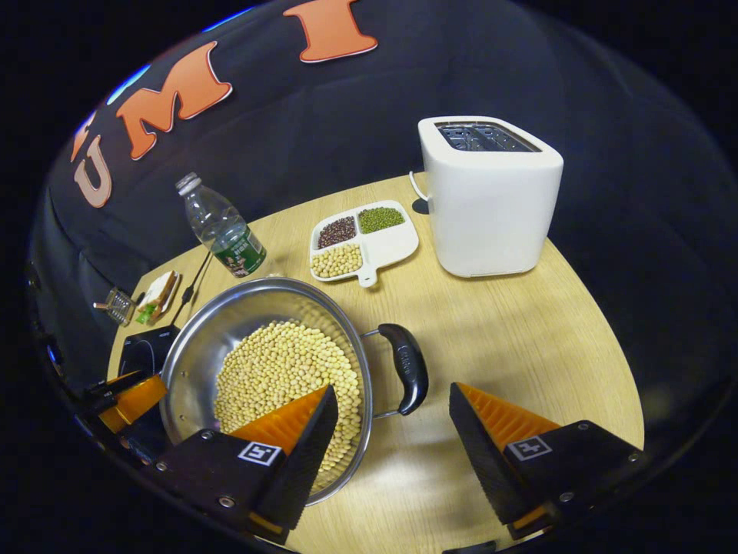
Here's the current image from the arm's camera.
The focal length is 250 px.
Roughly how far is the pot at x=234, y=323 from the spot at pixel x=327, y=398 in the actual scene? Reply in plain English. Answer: Measured point to point, the pot at x=234, y=323 and the spot at pixel x=327, y=398 are 8.7 inches apart.
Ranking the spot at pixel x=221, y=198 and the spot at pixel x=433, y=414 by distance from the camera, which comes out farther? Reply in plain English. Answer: Of the spot at pixel x=221, y=198 and the spot at pixel x=433, y=414, the more distant from the viewpoint is the spot at pixel x=221, y=198.
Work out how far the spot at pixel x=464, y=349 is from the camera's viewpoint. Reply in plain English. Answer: The distance from the camera to the spot at pixel x=464, y=349 is 8.7 inches.
